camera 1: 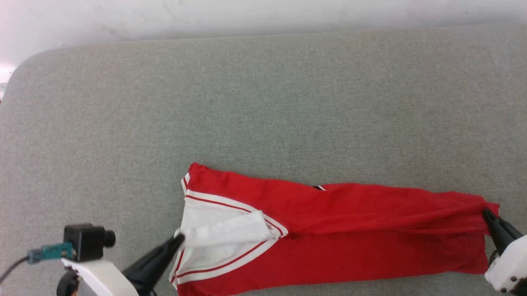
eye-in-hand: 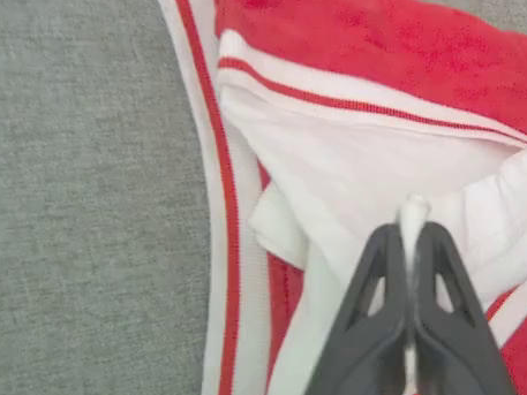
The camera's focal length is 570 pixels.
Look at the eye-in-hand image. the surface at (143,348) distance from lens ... 168mm
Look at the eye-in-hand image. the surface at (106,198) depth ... 172mm
